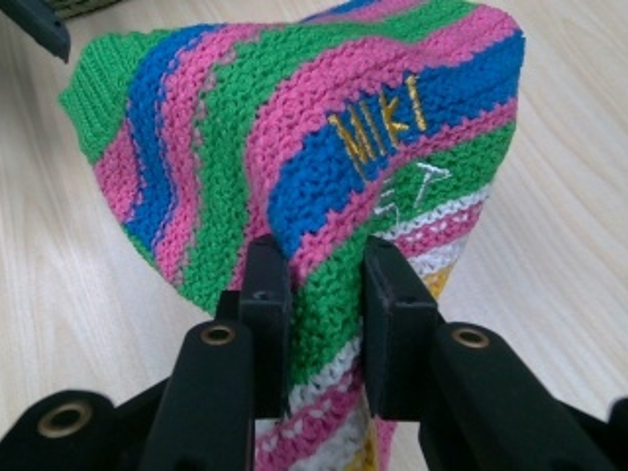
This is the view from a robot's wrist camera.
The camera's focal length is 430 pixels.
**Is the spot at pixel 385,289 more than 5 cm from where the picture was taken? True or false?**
True

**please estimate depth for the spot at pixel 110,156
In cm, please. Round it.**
Around 13 cm

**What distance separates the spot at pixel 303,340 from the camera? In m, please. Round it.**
Around 0.09 m

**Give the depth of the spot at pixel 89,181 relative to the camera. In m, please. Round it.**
Around 0.24 m

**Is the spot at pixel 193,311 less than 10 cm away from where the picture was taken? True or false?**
False

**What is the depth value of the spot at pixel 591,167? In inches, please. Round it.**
Around 10 in

